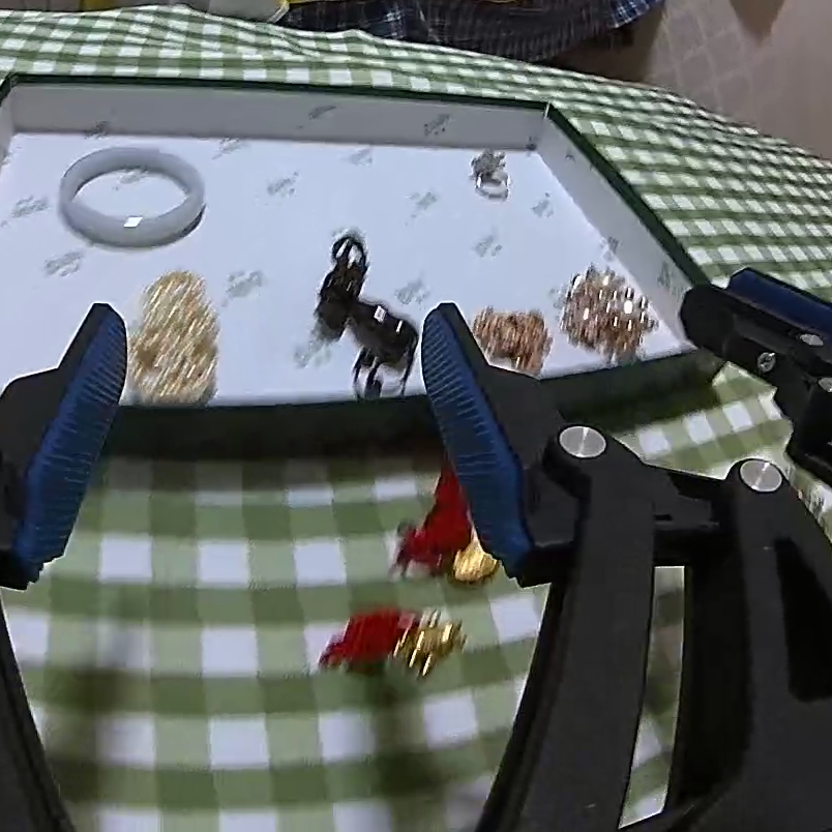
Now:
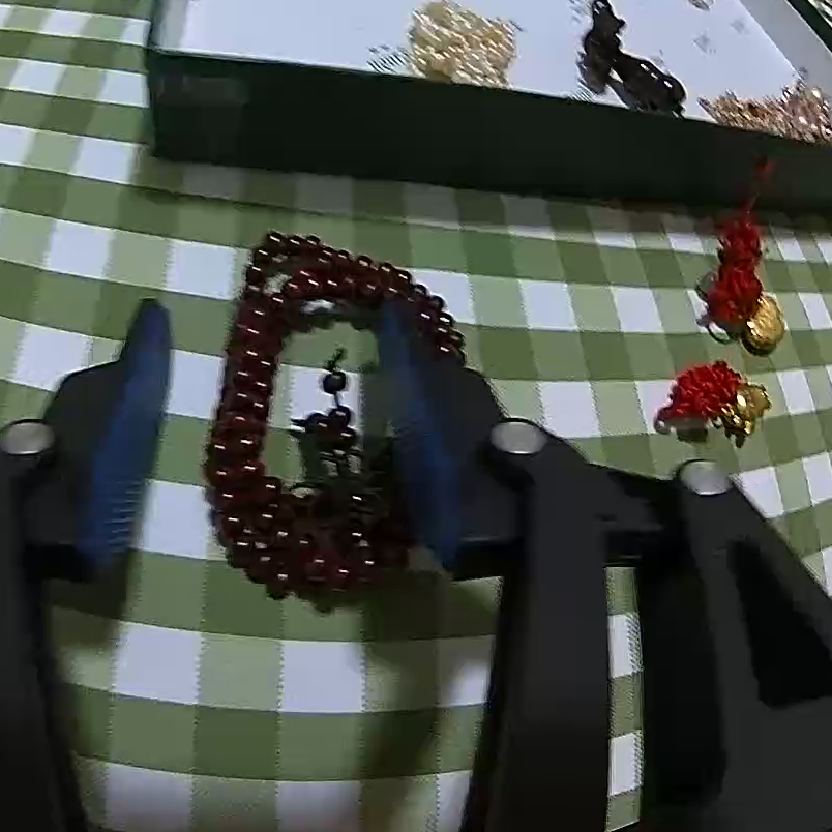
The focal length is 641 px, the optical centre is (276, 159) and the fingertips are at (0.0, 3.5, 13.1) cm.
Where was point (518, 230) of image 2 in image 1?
[207, 496]
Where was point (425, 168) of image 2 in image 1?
[119, 448]
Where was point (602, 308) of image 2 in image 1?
[281, 563]
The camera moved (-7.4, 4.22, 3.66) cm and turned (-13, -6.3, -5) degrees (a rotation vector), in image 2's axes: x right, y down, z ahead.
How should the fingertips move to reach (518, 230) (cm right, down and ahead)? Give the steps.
Same point in image 1: (207, 496)
Lens distortion: too large to triangulate
Depth ≈ 16.4 cm
Right of the camera ≈ 6.6 cm
Down from the camera ≈ 1.9 cm
Offset = (right, down, depth) - fingertips = (6.6, 1.9, 16.4) - (0.0, 3.5, 13.1) = (6.6, -1.6, 3.3) cm
Between the fingers? no
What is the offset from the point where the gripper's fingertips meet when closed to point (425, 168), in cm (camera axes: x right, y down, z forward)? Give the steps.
Same point in image 1: (119, 448)
Lens distortion: too large to triangulate
Depth ≈ 16.7 cm
Right of the camera = (x - centre x) * depth / focal length = (425 - 276) * 16.7 / 641 = 3.9 cm
Down from the camera = (y - centre y) * depth / focal length = (168 - 159) * 16.7 / 641 = 0.2 cm
Offset = (right, down, depth) - fingertips = (3.9, 0.2, 16.7) - (0.0, 3.5, 13.1) = (3.9, -3.3, 3.6) cm
Between the fingers? no
